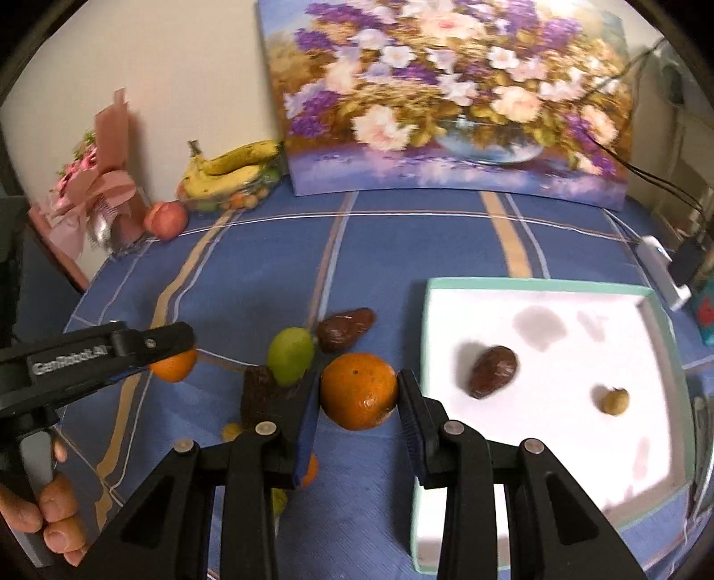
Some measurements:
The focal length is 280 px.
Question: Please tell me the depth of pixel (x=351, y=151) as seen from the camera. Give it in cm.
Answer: 35.9

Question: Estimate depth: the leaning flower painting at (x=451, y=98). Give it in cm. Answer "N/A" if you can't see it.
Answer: 27.7

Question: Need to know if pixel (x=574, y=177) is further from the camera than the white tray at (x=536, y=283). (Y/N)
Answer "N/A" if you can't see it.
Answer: Y

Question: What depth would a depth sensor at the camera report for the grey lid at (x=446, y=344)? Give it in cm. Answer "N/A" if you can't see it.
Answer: N/A

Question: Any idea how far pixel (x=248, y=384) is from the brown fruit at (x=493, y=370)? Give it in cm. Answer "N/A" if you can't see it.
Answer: 18.4

